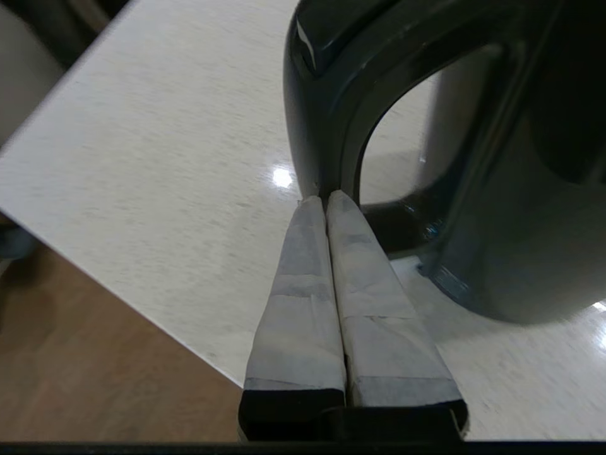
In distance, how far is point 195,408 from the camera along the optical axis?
1.07m

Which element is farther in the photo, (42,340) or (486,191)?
(42,340)

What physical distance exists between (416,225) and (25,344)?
144.7 centimetres

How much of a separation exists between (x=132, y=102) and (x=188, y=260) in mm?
186

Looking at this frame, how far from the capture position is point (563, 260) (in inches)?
6.99

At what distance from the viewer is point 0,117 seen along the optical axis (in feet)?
4.00

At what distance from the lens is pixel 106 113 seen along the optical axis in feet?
1.32

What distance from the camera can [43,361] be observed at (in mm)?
1217

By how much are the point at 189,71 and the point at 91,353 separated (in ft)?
3.55

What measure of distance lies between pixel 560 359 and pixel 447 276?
0.09 meters

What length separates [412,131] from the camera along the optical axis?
326 millimetres

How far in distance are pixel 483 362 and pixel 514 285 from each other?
0.07 metres

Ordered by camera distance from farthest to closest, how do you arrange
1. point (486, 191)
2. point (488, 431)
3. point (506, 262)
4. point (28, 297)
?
point (28, 297)
point (488, 431)
point (506, 262)
point (486, 191)

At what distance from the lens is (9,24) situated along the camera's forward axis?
1.14 m

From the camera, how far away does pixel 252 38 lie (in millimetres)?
399

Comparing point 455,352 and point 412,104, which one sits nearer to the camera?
point 455,352

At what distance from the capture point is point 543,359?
9.84 inches

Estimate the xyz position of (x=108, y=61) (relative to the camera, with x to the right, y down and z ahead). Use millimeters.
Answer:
(-205, -176, 429)

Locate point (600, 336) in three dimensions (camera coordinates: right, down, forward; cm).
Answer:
(17.9, 6.6, 24.9)

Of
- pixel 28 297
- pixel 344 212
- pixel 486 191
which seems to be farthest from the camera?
pixel 28 297

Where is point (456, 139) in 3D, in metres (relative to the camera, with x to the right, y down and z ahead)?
(0.057, -0.032, 0.153)
